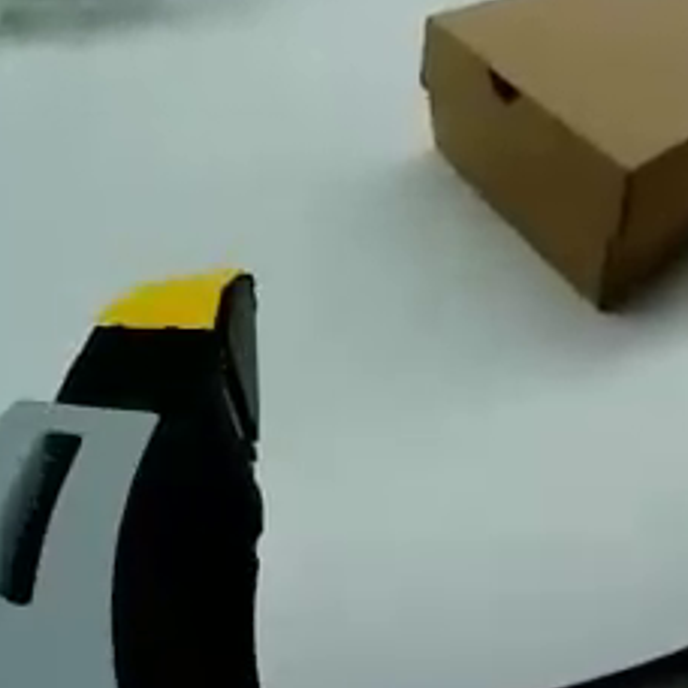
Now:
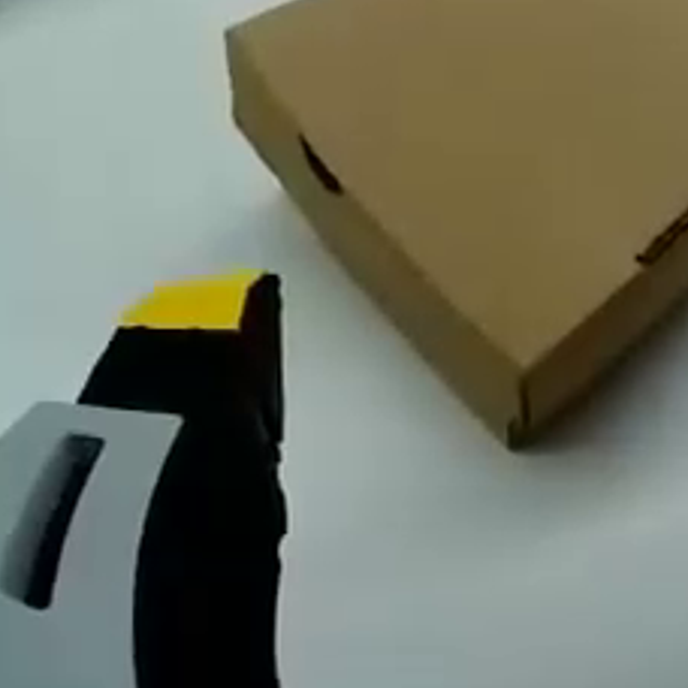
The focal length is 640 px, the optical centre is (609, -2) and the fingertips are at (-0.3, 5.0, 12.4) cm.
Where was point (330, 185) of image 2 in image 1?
[508, 97]
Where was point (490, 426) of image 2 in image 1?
[581, 291]
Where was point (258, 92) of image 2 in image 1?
[452, 51]
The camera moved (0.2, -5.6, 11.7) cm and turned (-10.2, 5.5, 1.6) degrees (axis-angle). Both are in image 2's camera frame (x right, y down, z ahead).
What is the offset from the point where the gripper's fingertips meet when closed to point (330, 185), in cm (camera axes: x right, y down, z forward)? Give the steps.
In image 1: (508, 97)
Lens distortion: too large to triangulate
Depth by eye ≈ 15.9 cm
Right of the camera ≈ -7.7 cm
Down from the camera ≈ 5.2 cm
From the fingertips = (right, down, depth) - fingertips = (-7.7, 5.2, 15.9) - (-0.3, 5.0, 12.4) = (-7.4, 0.2, 3.5) cm
Between the fingers? no
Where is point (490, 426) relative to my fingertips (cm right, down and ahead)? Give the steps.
In image 1: (581, 291)
Lens distortion: too large to triangulate
Depth by eye ≈ 17.3 cm
Right of the camera ≈ -3.9 cm
Down from the camera ≈ 14.1 cm
From the fingertips = (right, down, depth) - fingertips = (-3.9, 14.1, 17.3) - (-0.3, 5.0, 12.4) = (-3.6, 9.1, 4.9) cm
Between the fingers? no
